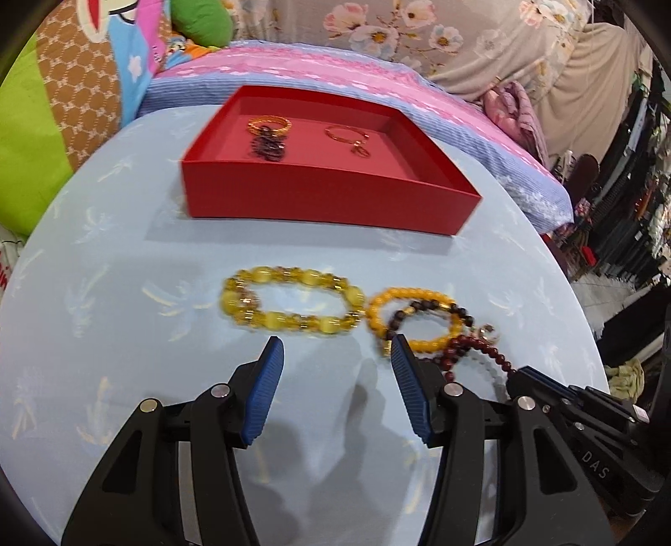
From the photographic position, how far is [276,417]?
0.111 metres

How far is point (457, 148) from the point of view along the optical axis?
477mm

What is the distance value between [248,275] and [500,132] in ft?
3.861

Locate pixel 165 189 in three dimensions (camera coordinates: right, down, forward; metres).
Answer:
(-0.152, -0.074, 0.185)

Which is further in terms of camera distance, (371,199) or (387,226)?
(387,226)

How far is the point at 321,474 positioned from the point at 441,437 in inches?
2.81

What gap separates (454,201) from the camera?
19.3cm

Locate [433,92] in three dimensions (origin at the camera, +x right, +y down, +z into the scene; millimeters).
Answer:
(414, -760, 836)

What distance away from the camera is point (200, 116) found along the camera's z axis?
11.54 inches

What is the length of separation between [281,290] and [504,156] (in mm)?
644

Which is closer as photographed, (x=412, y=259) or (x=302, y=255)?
(x=302, y=255)

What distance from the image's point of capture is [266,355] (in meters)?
0.098

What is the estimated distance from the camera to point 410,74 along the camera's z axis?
0.809 m

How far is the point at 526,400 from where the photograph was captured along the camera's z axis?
6.2cm

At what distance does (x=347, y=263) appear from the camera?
0.595 feet

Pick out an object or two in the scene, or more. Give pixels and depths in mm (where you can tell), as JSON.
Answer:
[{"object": "red box", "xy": [323, 198], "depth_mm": 178}, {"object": "yellow glass-bead bracelet", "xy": [294, 307]}, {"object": "thin ring bracelet", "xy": [346, 137]}, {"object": "gold bracelet", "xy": [269, 124]}, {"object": "orange bead bracelet", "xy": [413, 319]}, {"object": "dark bead string", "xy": [269, 145]}]

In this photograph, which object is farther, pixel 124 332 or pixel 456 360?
pixel 456 360

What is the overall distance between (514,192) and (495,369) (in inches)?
22.73
